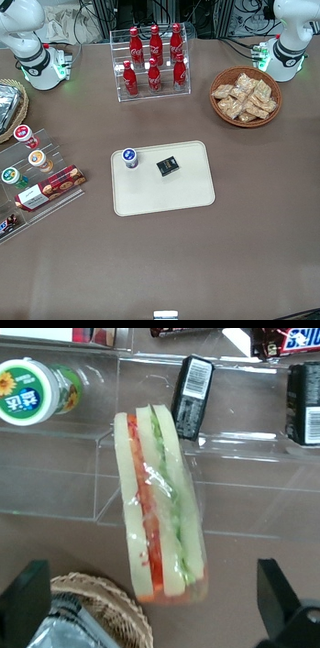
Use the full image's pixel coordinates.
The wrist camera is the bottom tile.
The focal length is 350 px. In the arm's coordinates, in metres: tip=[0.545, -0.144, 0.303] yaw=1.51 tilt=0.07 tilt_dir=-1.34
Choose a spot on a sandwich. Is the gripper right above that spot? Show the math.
Sandwich: at (158, 507)
Where the gripper would land: (174, 497)
Offset right in the image ~ -0.011 m
Offset up in the image ~ -0.006 m
Image right, in the arm's axes = (cos(yaw), sin(yaw)) = (cos(1.51), sin(1.51)) = (0.061, 0.998)
Image up, in the arm's axes = (-sin(yaw), cos(yaw)) = (-0.998, 0.061)
Move = offset right * image right + offset up * image up = -0.011 * (0.061, 0.998) + (-0.006) * (-0.998, 0.061) = (0.005, -0.011) m
Goal = tip + move = (0.545, -0.144) + (0.005, -0.011) = (0.550, -0.155) m
Length of the move = sqrt(0.005**2 + (-0.011)**2) = 0.012 m
Lined up (within 0.02 m)? 0.012 < 0.02, so yes
